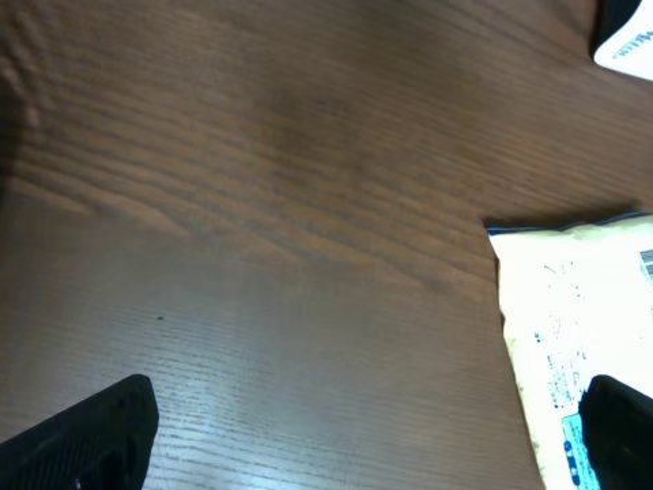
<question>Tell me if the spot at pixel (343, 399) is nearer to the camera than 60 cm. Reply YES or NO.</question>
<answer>YES</answer>
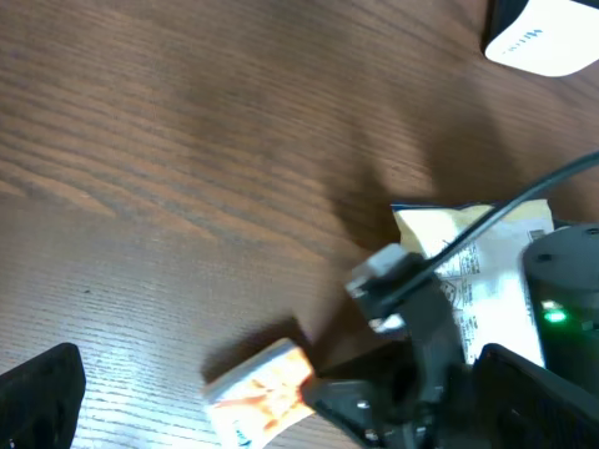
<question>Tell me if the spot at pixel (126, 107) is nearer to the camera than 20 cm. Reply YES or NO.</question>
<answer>NO</answer>
